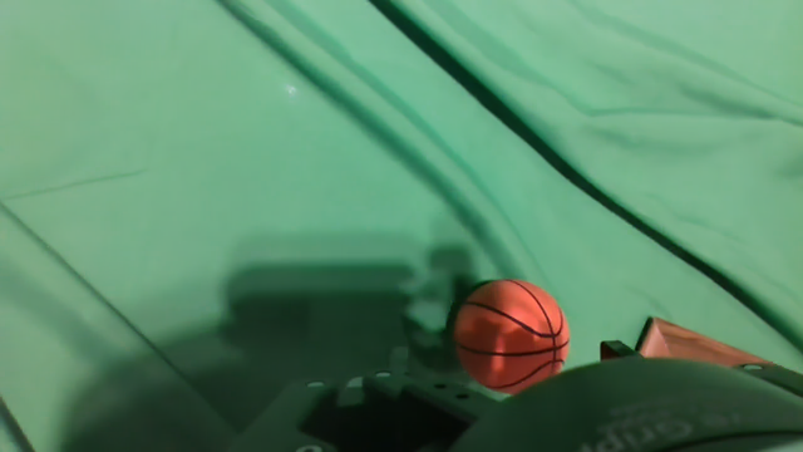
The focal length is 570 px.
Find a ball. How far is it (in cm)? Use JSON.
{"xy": [511, 327], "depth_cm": 28.2}
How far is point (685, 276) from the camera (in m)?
0.362
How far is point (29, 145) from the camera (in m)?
0.265
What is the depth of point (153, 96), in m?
0.277
